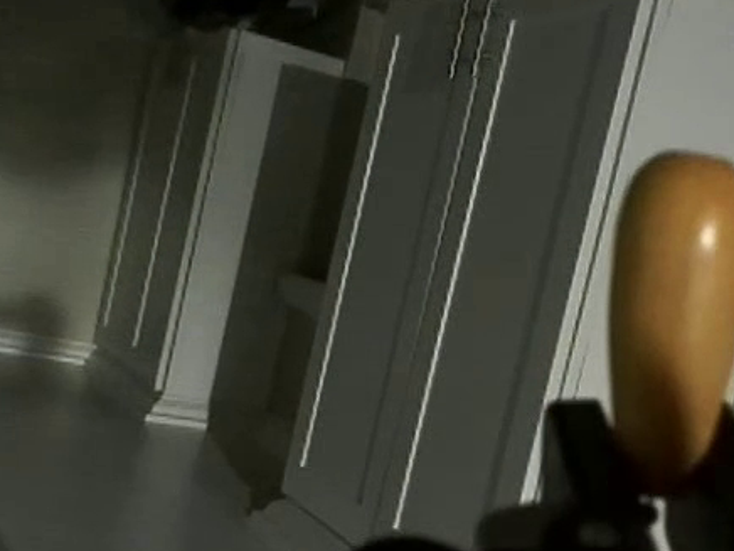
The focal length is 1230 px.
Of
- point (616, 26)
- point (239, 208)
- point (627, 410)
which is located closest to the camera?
point (627, 410)

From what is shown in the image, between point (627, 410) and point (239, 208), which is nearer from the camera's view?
point (627, 410)

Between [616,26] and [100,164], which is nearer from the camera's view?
[616,26]

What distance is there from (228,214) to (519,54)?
4.565 feet

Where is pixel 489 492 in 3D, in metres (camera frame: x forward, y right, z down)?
(1.871, 0.188, 0.334)

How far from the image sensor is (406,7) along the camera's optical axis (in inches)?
99.26

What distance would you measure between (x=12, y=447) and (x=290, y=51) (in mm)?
1318

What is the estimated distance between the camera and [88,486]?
240.5 cm

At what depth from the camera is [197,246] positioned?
326.6 centimetres

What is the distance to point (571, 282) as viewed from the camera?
179.3 cm

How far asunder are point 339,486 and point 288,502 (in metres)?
0.242

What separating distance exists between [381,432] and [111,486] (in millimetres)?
584

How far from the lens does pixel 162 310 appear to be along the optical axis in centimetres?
336.7

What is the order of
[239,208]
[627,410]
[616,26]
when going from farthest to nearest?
[239,208], [616,26], [627,410]

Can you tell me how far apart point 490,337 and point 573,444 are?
1818mm

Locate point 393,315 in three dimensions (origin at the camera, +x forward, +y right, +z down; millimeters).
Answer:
(2298, 50, 77)

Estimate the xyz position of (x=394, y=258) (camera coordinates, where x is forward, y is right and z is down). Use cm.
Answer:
(234.8, 5.4, -3.0)

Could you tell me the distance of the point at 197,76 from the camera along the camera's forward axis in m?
3.453

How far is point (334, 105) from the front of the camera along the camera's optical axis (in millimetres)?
3375

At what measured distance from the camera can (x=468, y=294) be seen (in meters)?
2.049

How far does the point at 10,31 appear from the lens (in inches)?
141.43

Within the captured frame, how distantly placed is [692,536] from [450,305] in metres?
1.941

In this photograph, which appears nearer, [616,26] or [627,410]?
[627,410]
